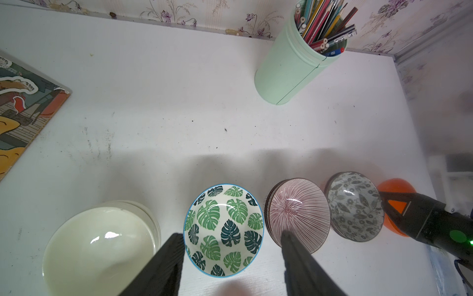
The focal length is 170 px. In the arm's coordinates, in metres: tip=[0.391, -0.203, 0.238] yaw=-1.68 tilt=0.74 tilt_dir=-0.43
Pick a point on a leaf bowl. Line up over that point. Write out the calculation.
Leaf bowl: pixel (222, 212)
Spot straight below the gripper: (201, 205)
Gap right in the picture ≈ 0.039 m
Gap up in the picture ≈ -0.014 m
Picture right, in the arm's axes = (cos(yaw), sin(yaw)) = (cos(-1.68), sin(-1.68)) = (-0.109, -0.994)
Picture up, in the arm's axes = (-sin(yaw), cos(yaw)) = (0.994, -0.109)
Move = gap right · picture right + gap up · picture up = 0.039 · (-0.109, -0.994) + (-0.014) · (0.994, -0.109) = (-0.018, -0.037) m
Target = tip + move = (0.391, -0.203) + (-0.018, -0.037) = (0.373, -0.240) m
Length of the move = √((-0.018)² + (-0.037)²) = 0.041 m
Already lined up (within 0.02 m)? 0.041 ≥ 0.02, so no
